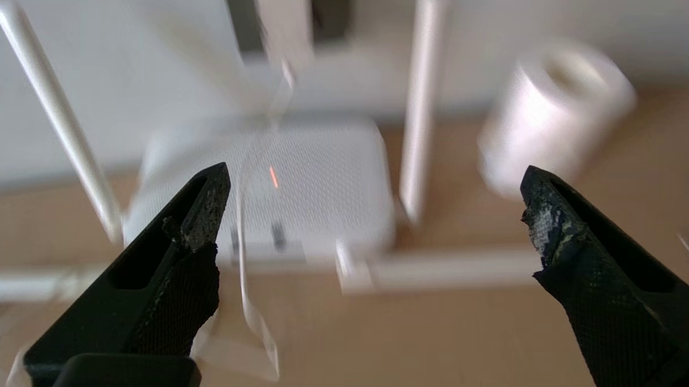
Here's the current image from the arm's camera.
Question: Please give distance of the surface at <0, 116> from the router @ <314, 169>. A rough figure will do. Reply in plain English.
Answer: Estimated: 10 inches.

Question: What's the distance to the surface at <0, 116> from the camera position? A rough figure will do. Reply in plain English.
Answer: The camera is 12 inches from the surface at <0, 116>.

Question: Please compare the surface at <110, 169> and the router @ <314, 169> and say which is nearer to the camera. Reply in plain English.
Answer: Pretty sure it's the router @ <314, 169>.

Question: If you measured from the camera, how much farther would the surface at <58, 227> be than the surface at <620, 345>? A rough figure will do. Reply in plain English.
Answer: 10 inches farther.

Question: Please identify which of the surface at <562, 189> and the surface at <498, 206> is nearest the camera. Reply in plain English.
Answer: Pretty sure it's the surface at <562, 189>.

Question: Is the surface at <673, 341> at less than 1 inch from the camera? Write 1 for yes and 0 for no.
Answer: 0

